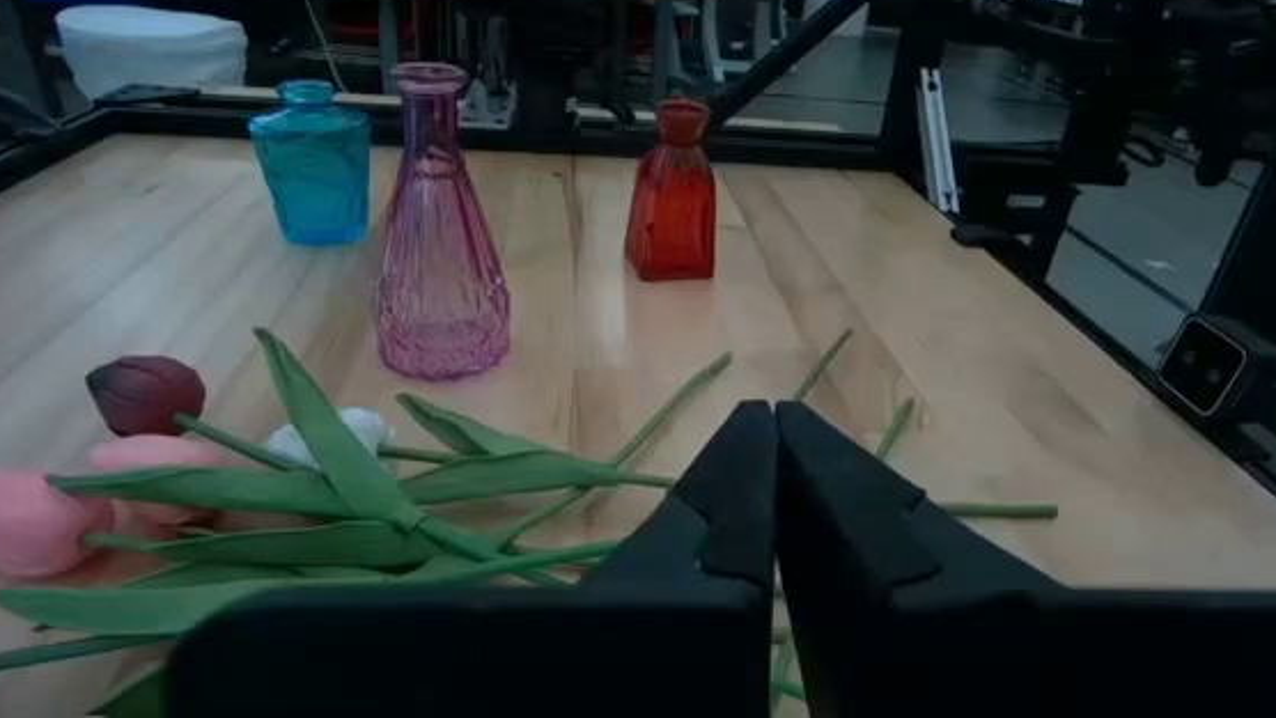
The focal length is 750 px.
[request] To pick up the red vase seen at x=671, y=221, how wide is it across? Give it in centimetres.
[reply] Around 5.3 cm across.
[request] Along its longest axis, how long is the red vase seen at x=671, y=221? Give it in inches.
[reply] Roughly 4.5 in at its longest.
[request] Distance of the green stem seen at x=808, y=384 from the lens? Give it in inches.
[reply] The depth is 16.0 in.
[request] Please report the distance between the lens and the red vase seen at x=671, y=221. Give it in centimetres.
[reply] Maybe 48.3 cm.
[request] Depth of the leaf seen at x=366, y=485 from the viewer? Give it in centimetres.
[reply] About 27.1 cm from the camera.
